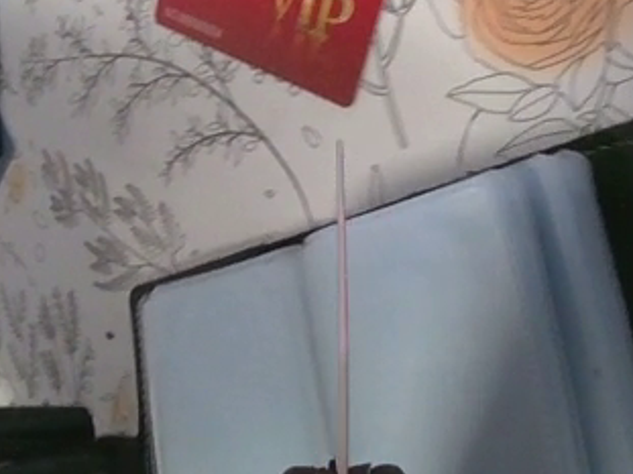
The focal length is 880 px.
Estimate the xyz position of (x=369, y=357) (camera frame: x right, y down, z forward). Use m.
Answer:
(0.011, 0.025, 0.185)

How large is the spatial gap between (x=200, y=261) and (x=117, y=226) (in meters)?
0.043

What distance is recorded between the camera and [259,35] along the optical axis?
0.717ft

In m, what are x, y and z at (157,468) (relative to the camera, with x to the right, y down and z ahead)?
(-0.042, 0.061, 0.235)

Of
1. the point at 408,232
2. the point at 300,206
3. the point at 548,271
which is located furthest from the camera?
the point at 300,206

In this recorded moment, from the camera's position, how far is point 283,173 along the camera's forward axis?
213 millimetres

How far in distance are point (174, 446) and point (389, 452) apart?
0.075m

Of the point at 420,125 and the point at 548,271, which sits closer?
the point at 548,271

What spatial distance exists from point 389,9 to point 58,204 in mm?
151

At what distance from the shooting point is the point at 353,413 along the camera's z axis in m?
0.190

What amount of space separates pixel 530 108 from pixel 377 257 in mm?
45

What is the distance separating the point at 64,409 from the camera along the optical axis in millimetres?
241

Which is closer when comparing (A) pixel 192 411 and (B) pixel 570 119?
(B) pixel 570 119

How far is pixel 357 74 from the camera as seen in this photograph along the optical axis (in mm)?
195

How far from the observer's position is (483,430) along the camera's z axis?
0.527ft

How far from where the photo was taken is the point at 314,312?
203 mm

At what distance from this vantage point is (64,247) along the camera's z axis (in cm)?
29.0

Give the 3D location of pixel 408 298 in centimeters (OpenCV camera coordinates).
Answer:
(1.9, 1.2, 17.7)

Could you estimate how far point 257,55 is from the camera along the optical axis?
0.219 metres

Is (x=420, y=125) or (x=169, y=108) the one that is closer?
(x=420, y=125)

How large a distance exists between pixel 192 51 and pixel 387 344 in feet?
0.344

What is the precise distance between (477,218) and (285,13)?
0.080m

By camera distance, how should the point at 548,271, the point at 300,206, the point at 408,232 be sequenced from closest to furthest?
the point at 548,271
the point at 408,232
the point at 300,206
